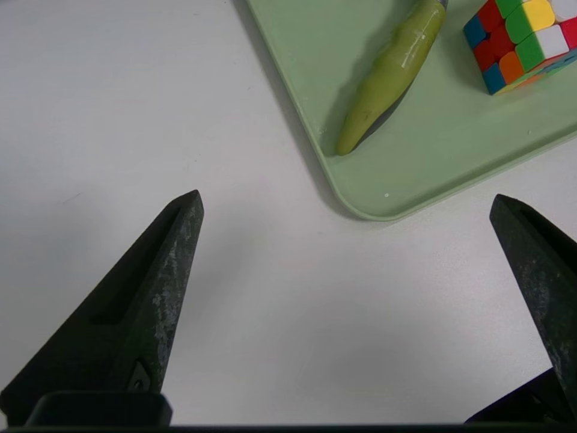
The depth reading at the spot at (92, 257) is 24.0 cm.
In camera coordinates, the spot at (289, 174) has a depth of 25.5 cm.
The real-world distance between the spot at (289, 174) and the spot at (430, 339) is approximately 14.4 cm.
